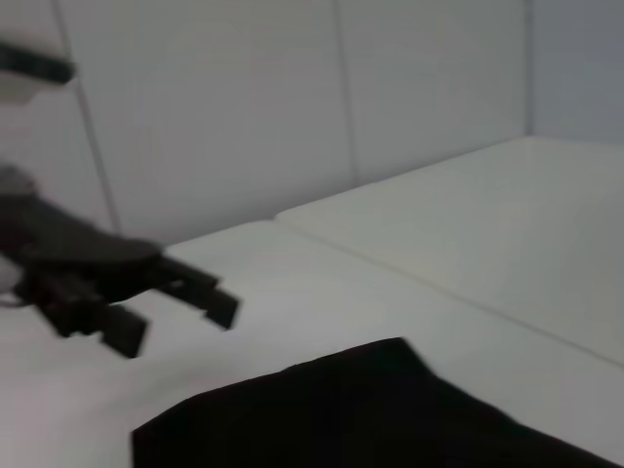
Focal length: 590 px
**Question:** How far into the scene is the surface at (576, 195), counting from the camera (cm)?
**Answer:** 78.5

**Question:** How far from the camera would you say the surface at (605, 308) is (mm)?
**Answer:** 513

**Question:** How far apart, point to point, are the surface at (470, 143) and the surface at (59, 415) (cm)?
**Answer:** 82.5

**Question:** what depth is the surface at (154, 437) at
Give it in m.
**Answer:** 0.402

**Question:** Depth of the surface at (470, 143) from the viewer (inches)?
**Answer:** 41.8

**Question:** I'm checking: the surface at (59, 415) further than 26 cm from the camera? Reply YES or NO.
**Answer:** YES.

